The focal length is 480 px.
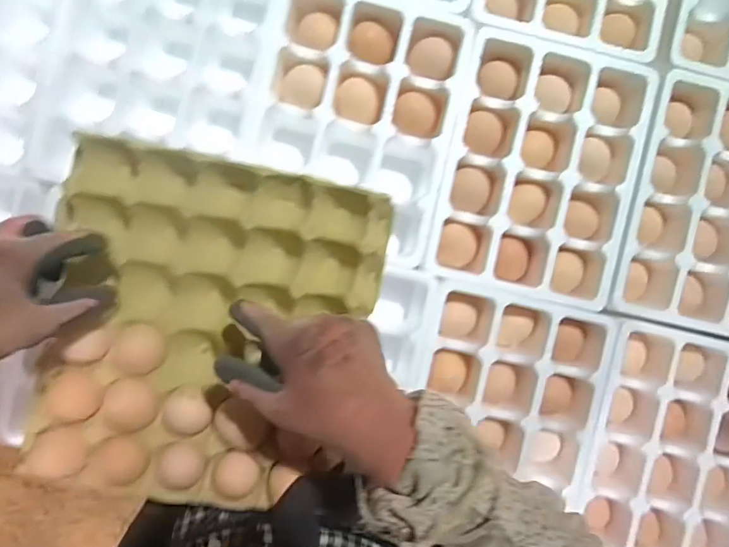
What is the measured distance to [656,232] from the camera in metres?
0.509

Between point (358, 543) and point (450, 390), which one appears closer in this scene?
point (358, 543)

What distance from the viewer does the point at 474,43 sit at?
0.455 meters

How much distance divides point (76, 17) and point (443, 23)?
0.338m

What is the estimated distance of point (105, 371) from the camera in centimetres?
39.7

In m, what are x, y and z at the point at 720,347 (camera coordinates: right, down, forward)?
(0.371, 0.077, 0.497)

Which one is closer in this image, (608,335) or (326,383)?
(326,383)

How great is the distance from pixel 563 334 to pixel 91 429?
0.470 metres

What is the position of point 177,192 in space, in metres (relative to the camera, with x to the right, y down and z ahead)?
(-0.168, -0.072, 0.427)

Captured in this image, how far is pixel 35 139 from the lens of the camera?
1.423 feet

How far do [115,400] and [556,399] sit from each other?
17.06 inches

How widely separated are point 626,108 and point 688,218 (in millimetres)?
127

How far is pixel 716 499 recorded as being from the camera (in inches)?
20.75

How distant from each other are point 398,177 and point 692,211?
0.978ft

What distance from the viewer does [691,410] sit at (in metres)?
0.508

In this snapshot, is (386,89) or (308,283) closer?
(308,283)

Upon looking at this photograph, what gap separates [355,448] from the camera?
29.1cm

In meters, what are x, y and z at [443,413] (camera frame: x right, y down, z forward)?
(0.050, 0.089, 0.302)

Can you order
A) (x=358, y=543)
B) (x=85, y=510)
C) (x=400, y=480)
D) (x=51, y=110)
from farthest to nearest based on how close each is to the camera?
(x=85, y=510)
(x=51, y=110)
(x=358, y=543)
(x=400, y=480)

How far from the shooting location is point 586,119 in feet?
1.512

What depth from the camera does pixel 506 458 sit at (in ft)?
1.571

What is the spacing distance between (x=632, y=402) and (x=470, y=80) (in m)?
0.375

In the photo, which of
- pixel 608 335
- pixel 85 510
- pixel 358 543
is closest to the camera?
pixel 358 543
